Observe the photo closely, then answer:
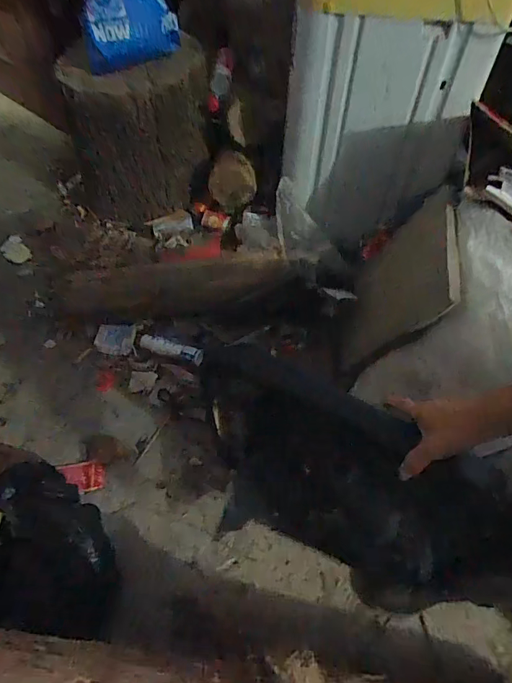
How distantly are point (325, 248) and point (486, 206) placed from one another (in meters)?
0.403

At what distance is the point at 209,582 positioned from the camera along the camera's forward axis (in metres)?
0.851

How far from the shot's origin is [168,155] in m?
1.274

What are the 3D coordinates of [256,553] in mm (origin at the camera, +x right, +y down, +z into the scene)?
(2, 454, 890)

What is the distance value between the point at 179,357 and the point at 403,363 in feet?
1.878

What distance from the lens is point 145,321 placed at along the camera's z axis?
115.3 cm

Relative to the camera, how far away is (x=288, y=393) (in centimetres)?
67.2

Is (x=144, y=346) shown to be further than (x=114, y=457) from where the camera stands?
Yes

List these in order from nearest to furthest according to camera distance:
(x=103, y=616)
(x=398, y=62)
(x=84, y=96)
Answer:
(x=103, y=616) < (x=398, y=62) < (x=84, y=96)

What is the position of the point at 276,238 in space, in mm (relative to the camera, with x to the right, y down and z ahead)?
(57, -285, 1148)

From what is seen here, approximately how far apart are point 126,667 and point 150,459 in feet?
1.662

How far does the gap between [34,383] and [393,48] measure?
1.192 meters

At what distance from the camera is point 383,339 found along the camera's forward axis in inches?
41.51

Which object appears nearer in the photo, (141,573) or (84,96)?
(141,573)

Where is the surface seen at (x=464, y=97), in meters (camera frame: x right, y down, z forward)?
(0.485, -0.568, 0.969)

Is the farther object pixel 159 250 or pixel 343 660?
pixel 159 250

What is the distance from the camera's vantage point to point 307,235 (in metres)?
1.164

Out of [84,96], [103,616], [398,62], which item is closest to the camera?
[103,616]

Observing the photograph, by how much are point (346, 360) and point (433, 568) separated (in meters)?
0.533

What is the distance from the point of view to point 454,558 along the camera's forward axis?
2.104ft

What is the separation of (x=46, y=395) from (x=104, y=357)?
0.173 metres

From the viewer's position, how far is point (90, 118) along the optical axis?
1.251 metres

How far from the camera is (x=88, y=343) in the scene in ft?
3.858
